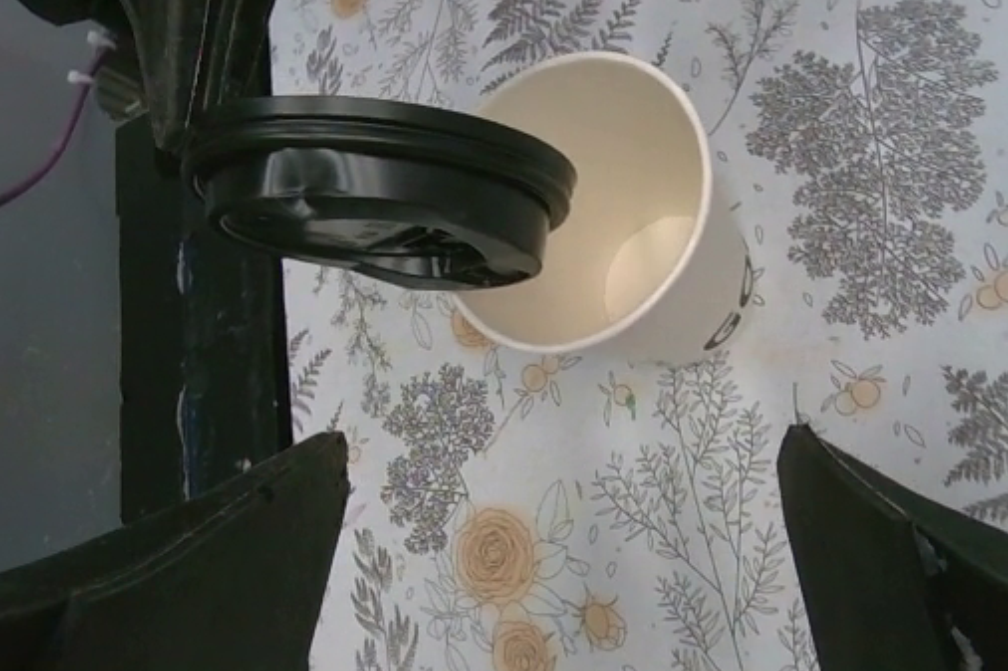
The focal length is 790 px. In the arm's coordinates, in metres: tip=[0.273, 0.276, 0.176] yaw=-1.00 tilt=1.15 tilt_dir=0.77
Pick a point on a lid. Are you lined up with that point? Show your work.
Lid: at (381, 184)
Spot straight below the gripper: (750, 494)
Error right in the image: about -0.027 m
Error up in the image: about 0.050 m
Image right, in the arm's axes = (cos(yaw), sin(yaw)) = (cos(-1.00), sin(-1.00)) = (0.540, -0.841)
Image up, in the arm's axes = (-sin(yaw), cos(yaw)) = (0.841, 0.540)
Move = error right * image right + error up * image up = -0.027 * (0.540, -0.841) + 0.050 * (0.841, 0.540) = (0.027, 0.050) m
Goal = tip + move = (0.273, 0.276) + (0.027, 0.050) = (0.300, 0.326) m
Distance to move = sqrt(0.027^2 + 0.050^2) = 0.057 m
Lined up (within 0.02 m)? 0.057 >= 0.02, so no
